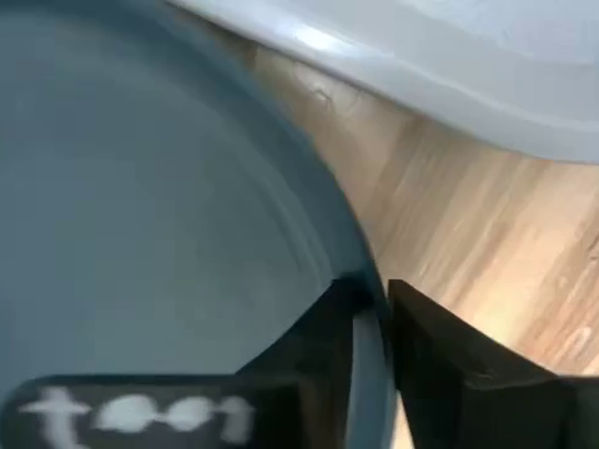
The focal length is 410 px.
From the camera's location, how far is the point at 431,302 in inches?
3.42

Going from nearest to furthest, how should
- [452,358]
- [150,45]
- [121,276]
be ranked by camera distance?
1. [452,358]
2. [150,45]
3. [121,276]

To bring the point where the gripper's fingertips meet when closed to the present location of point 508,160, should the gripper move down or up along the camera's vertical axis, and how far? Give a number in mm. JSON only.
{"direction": "up", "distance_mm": 37}

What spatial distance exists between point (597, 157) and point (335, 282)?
0.064 m

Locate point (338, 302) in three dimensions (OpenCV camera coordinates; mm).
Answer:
(9, 17, 90)

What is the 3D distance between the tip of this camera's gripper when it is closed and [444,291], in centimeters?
2.4

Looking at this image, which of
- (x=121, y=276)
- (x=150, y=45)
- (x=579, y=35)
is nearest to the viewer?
(x=579, y=35)

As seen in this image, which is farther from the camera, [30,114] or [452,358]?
[30,114]

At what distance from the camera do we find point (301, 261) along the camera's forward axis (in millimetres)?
117

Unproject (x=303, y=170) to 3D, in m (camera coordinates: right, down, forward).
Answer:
(0.001, -0.015, 0.109)

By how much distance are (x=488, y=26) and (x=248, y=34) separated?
0.184 feet

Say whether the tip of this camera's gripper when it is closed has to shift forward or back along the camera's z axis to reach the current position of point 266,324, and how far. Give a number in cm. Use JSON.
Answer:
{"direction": "forward", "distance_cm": 1.9}

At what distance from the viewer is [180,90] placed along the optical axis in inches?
4.43

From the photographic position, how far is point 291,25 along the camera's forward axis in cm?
8.3

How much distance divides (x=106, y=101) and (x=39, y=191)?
3.9 centimetres

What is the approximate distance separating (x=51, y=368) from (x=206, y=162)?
10.1 centimetres

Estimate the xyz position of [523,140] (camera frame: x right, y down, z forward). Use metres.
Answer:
(0.045, -0.017, 0.077)

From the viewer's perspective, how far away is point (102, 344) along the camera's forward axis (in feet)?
0.477

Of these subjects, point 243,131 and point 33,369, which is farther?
point 33,369

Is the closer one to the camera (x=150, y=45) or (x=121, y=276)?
(x=150, y=45)

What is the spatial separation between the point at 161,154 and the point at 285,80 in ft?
0.136

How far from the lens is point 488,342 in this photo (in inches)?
2.65

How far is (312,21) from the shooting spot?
82 mm

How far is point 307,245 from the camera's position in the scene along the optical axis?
11.5 centimetres

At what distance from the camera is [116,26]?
4.32 inches

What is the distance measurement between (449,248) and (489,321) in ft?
0.087

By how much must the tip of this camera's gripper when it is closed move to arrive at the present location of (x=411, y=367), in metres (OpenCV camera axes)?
(0.003, 0.009, -0.027)
